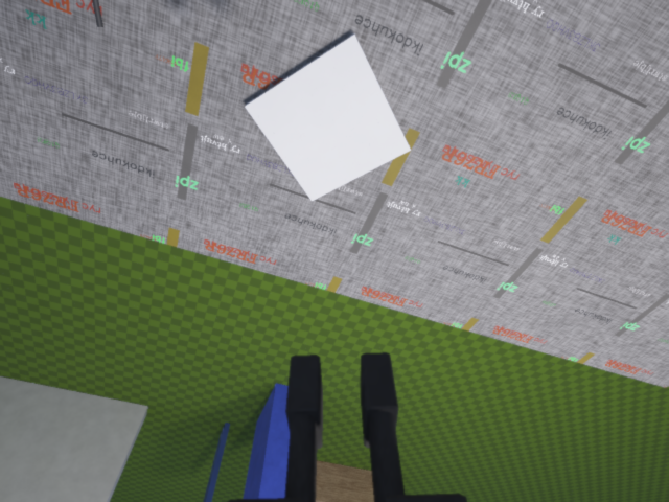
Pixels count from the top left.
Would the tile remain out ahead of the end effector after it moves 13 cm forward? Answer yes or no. yes
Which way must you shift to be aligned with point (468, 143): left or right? right
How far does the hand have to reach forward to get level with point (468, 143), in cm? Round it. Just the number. 21
